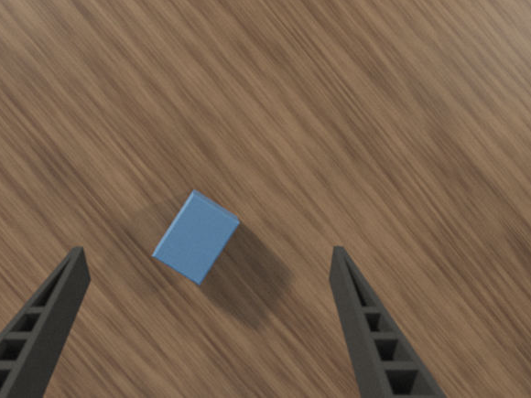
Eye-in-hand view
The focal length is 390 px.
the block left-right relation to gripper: Left
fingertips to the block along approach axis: 8.7 cm
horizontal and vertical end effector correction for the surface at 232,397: Right by 1.0 cm; down by 18.2 cm
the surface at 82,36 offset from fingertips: Left by 9.5 cm; up by 4.6 cm; forward by 16.8 cm
